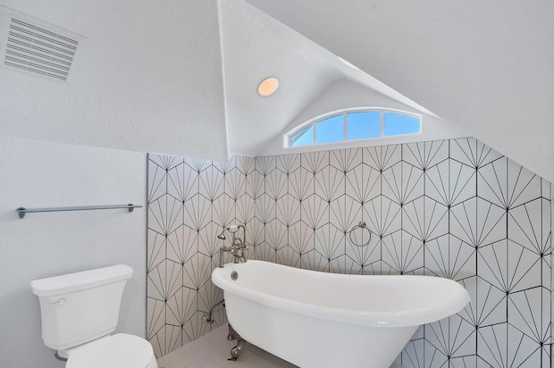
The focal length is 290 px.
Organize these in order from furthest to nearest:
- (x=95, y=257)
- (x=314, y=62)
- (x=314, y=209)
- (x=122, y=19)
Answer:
(x=314, y=209)
(x=314, y=62)
(x=95, y=257)
(x=122, y=19)

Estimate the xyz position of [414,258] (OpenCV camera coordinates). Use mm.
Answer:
(1086, 591, 2267)

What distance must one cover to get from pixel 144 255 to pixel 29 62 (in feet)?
4.72

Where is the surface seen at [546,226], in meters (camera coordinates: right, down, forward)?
(1.70, 0.27, 1.81)

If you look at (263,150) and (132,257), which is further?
(263,150)

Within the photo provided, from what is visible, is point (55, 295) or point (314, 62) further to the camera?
point (314, 62)

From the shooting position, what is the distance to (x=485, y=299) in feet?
6.52

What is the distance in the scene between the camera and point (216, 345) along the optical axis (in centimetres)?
251

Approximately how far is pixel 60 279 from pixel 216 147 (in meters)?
1.53

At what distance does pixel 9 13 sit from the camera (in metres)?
1.25

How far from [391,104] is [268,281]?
6.21 ft

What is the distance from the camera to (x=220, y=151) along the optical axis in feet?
9.01

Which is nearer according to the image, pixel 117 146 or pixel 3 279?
pixel 3 279

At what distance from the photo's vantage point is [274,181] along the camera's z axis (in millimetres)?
3057

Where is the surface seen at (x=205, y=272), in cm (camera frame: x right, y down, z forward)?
(-68, 84, 269)

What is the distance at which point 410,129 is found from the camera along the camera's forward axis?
7.71 ft

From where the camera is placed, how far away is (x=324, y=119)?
282cm

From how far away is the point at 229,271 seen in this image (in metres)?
2.53

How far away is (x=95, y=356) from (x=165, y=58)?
1.72m

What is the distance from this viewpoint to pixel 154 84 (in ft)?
6.05

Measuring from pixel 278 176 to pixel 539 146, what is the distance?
2.12 meters

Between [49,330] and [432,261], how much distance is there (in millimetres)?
2556

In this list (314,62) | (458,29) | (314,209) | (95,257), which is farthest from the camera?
(314,209)
